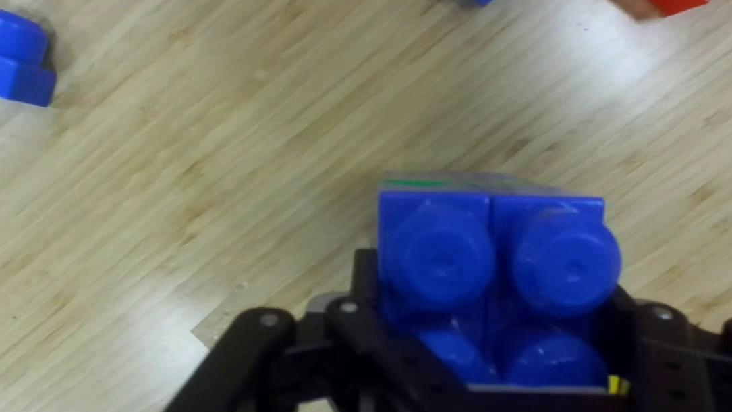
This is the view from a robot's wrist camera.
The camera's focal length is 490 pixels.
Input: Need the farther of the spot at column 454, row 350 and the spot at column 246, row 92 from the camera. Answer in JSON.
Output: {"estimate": "spot at column 246, row 92"}
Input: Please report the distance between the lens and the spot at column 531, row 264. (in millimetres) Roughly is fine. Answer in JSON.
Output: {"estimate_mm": 119}
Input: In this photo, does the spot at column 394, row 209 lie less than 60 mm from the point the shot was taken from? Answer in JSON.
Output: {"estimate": false}
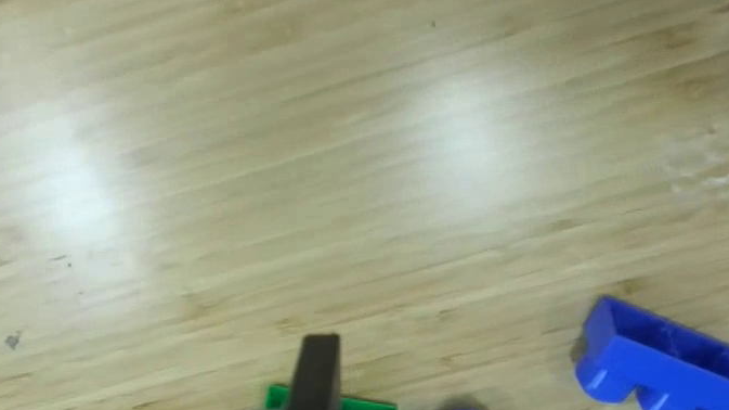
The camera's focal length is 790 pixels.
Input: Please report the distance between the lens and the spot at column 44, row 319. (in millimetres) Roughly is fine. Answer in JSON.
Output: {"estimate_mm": 371}
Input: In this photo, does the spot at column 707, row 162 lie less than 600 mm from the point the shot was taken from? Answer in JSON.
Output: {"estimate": true}
